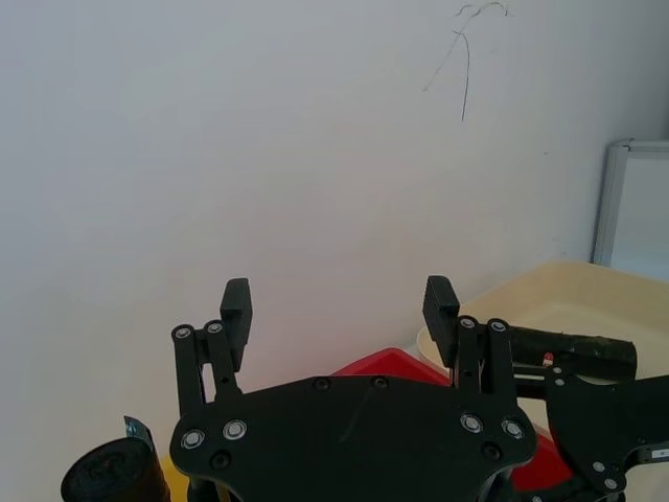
Tell me the distance from the viewpoint to point (178, 277). In meters, please.
around 0.366 m
Compute the depth of point (397, 364) in camera coordinates. In meters, please.
around 0.478 m
Which of these is closer to the viewer: point (237, 110) or point (429, 31)?
point (237, 110)
Can you tell how far point (407, 259) is from the camera, in meters?
around 0.545 m
What's the camera depth reading for point (643, 16), in meters?
around 0.689 m
How far apart, point to point, are point (397, 364) and point (407, 259), in meters?
around 0.140 m
Tell me how far into the scene point (26, 258) sits, measured from the camera. In meters, please.
around 0.294 m
What is the true 3D distance from point (643, 16) to point (429, 31), in meters?
around 0.508 m
